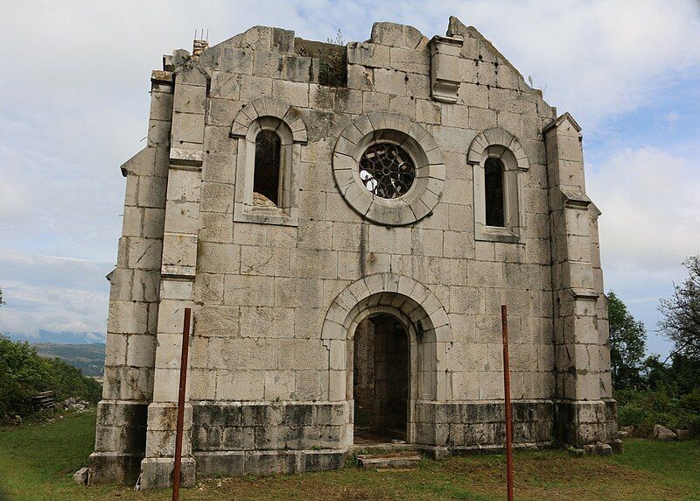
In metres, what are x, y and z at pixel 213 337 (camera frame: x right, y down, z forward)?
(-2.34, 1.49, 10.05)

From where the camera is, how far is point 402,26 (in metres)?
12.0

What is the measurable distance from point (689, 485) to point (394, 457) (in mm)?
4870

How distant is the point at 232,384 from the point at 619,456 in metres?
7.56

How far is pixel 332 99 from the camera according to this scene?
11344mm

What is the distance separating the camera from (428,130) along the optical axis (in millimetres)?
11812

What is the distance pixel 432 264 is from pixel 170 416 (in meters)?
5.41

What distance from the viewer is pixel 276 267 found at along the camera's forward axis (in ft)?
34.5

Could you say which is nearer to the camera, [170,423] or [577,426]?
[170,423]

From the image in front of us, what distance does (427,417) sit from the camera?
10.9 meters

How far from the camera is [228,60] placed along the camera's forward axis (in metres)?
11.0

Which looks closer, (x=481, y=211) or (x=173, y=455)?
(x=173, y=455)

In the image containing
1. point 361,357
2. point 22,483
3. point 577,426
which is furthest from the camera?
point 361,357

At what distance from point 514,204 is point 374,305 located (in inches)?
146

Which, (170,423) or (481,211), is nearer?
(170,423)

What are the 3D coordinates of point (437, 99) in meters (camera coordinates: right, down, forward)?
(1.77, -3.07, 11.94)

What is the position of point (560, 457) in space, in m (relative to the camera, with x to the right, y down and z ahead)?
(3.92, 3.85, 10.93)

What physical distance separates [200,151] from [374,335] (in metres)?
7.72

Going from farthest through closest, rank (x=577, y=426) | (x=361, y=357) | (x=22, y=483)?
(x=361, y=357), (x=577, y=426), (x=22, y=483)

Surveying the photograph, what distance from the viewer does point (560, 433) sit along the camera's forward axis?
11414 millimetres

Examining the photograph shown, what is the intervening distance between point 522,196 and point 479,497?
6.25 meters

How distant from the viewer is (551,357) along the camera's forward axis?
11773 mm

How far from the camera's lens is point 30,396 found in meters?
17.5
